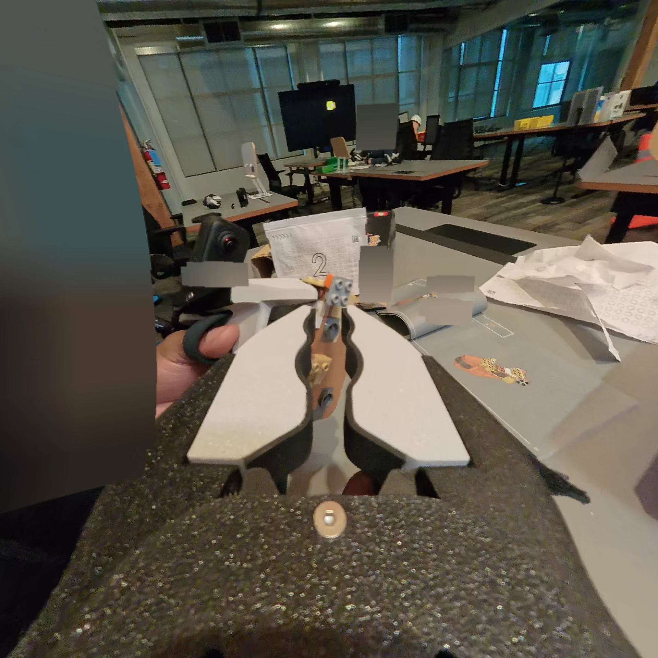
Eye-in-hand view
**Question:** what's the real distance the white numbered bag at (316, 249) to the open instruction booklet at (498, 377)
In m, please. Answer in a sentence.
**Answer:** The vector from the white numbered bag at (316, 249) to the open instruction booklet at (498, 377) has a length of 0.327m.

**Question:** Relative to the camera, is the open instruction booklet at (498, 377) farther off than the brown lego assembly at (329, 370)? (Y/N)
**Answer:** Y

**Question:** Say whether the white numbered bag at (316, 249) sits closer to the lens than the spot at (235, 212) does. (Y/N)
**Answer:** Y

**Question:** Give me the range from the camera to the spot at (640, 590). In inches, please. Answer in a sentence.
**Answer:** The range from the camera to the spot at (640, 590) is 6.5in.

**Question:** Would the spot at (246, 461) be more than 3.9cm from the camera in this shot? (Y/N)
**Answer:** Y

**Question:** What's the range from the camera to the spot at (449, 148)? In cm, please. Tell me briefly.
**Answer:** The spot at (449, 148) sits 312.7cm from the camera.

